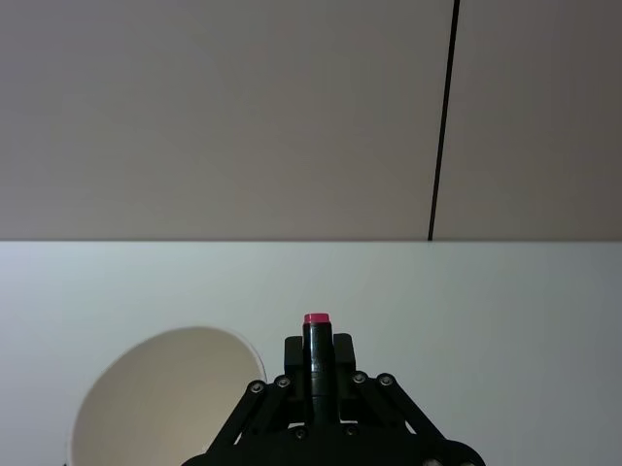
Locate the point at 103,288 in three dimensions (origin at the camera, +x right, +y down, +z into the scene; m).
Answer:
(-0.216, 0.059, 0.404)

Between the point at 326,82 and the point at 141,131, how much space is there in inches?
7.38

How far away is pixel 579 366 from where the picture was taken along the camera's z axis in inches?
11.62

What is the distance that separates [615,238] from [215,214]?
420mm

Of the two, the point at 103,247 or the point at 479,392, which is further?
the point at 103,247

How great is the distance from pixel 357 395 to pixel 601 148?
1.068 ft

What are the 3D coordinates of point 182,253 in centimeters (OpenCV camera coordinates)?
(-14.2, 2.3, 43.4)

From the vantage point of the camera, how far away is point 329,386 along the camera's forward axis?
0.150 meters

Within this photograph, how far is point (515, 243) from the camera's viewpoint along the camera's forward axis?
1.289 feet

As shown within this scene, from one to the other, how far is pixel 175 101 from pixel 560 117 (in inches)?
13.06

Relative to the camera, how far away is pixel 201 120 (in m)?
0.356

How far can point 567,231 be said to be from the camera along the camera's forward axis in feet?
1.274

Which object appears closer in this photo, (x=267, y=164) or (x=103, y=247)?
(x=267, y=164)

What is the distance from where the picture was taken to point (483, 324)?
32.9 cm

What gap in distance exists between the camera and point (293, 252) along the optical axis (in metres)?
0.416

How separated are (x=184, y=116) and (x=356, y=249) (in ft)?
0.710

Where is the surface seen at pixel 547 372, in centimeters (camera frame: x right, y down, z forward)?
(18.6, 10.8, 29.4)

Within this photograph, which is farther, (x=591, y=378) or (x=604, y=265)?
(x=604, y=265)

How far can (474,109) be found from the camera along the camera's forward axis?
318 millimetres

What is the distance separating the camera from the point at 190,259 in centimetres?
42.6

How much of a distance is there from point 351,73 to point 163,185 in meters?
0.230

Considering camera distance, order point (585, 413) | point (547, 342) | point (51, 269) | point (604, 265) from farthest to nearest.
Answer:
point (51, 269), point (604, 265), point (547, 342), point (585, 413)

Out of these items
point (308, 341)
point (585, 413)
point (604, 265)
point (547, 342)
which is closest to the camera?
point (308, 341)
